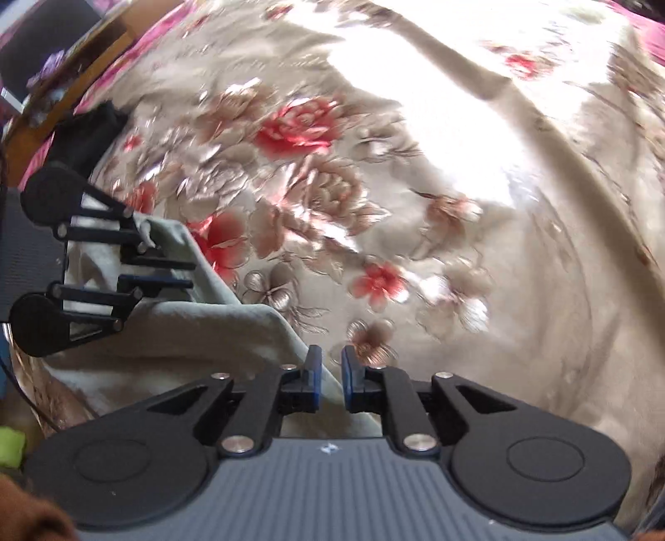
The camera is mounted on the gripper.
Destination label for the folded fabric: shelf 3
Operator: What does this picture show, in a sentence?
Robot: Two dark grippers are near a rumpled greyish-green cloth lying on a shiny beige floral cover.
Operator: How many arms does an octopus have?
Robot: Eight arms
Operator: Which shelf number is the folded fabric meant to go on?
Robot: The folded fabric should go on shelf 3.
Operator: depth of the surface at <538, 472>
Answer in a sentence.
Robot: It's about 38 mm away.
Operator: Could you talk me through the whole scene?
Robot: A shiny beige cover with red and brown flowers fills most of the view, with bright light falling across part of it. A greyish-green piece of fabric lies rumpled at the lower left. Two dark grippers are near it, one reaching in from the left and one at the bottom edge.
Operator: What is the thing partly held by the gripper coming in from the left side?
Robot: A greyish-green piece of cloth
